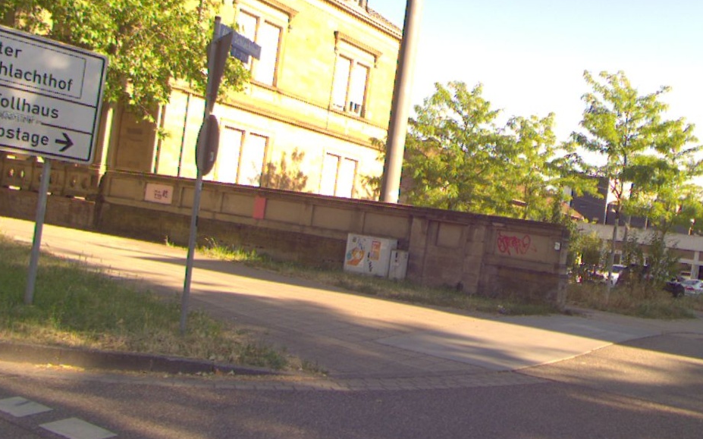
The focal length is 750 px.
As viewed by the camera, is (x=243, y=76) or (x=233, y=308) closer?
(x=233, y=308)

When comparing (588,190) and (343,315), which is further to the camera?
(588,190)

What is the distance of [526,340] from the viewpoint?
10.0 metres

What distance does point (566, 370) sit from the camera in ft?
27.6

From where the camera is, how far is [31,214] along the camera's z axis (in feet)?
80.2

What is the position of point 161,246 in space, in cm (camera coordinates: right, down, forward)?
(-479, 68, 2010)

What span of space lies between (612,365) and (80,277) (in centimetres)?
775

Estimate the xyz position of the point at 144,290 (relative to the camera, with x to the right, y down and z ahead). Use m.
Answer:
(-3.02, 1.03, 11.60)

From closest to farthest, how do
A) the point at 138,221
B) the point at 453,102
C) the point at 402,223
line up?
the point at 402,223
the point at 138,221
the point at 453,102

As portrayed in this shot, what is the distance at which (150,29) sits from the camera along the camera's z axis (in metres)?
20.3

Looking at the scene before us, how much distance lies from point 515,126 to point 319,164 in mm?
9009

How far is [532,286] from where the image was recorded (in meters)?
14.4

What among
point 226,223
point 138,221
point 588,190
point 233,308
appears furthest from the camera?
point 588,190

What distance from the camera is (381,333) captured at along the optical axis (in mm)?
9690

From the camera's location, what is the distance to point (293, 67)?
2824 cm

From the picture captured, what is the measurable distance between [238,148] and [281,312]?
55.2 ft

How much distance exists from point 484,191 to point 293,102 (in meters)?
7.86

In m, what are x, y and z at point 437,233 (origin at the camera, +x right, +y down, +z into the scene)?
(1.87, 0.28, 15.94)

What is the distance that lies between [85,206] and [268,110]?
735cm

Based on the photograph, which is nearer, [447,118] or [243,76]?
[243,76]

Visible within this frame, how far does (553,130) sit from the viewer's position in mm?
29174

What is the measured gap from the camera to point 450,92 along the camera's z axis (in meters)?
24.8

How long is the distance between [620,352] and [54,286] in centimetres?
759
